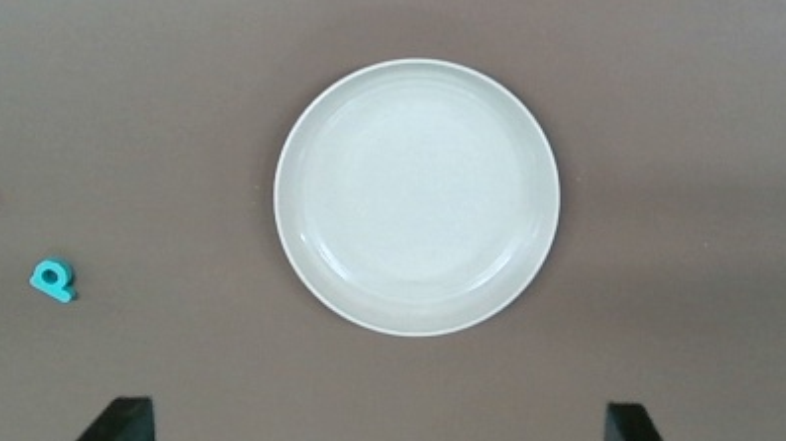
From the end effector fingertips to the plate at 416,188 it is 39 centimetres.
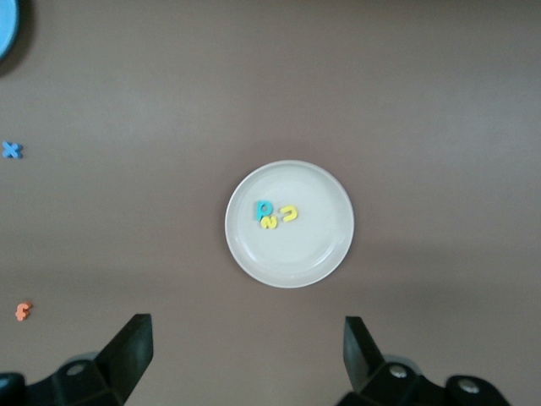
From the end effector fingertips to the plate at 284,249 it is 37 centimetres.
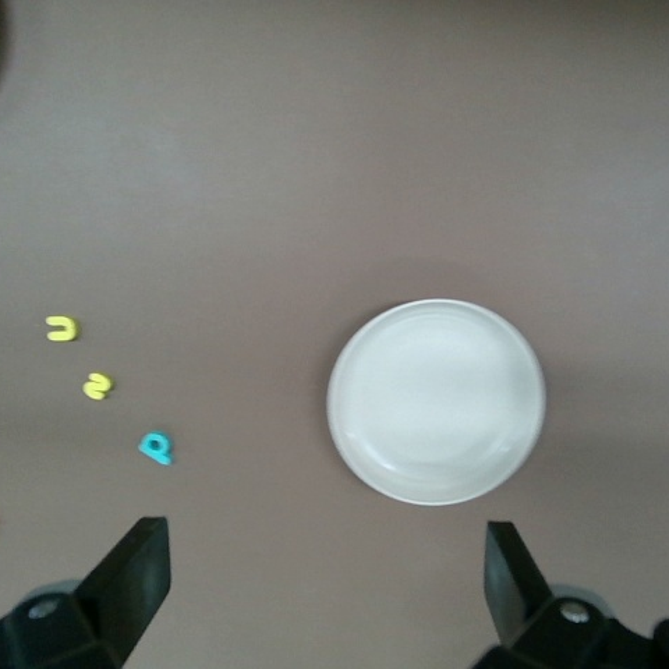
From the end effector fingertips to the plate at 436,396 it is 36 centimetres.
